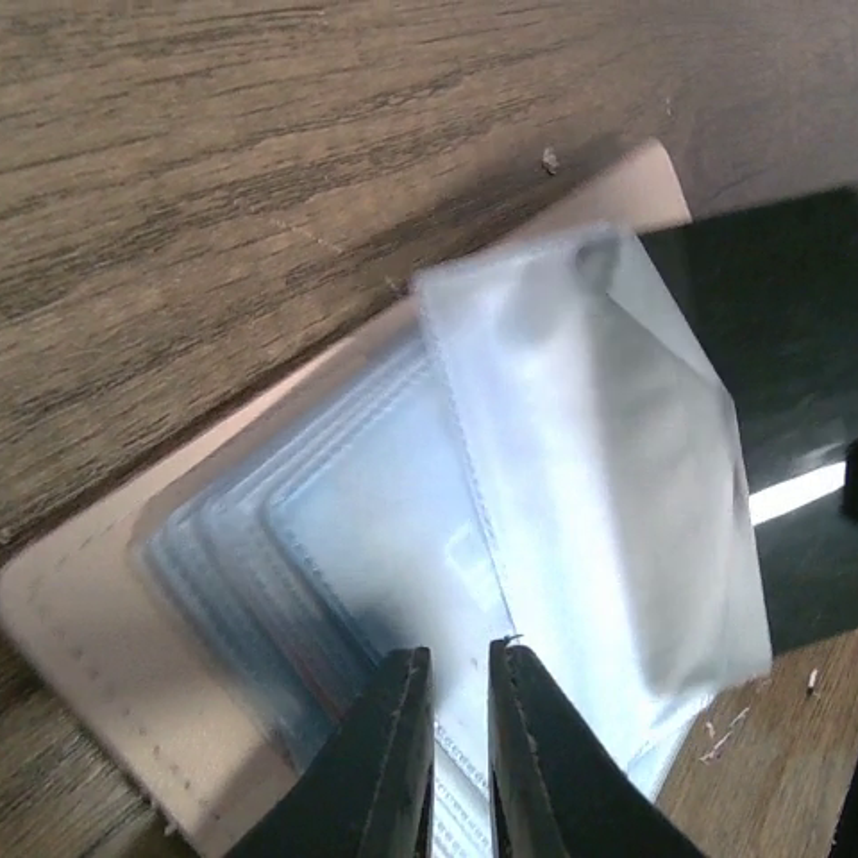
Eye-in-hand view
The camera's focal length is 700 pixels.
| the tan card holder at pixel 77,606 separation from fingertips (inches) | 2 |
